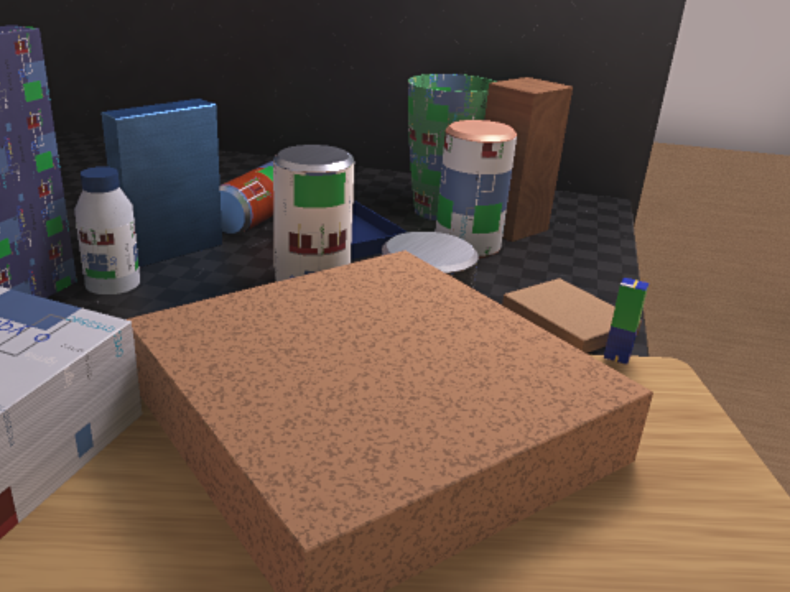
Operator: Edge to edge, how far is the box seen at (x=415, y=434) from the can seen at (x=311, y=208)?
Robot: 3.4 cm.
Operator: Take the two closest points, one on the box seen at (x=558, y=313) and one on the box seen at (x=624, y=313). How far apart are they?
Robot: 0.5 cm.
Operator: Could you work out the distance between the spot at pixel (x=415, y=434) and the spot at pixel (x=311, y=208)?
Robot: 25.1 cm.
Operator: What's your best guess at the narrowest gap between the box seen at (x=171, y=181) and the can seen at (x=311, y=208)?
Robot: 9.7 cm.
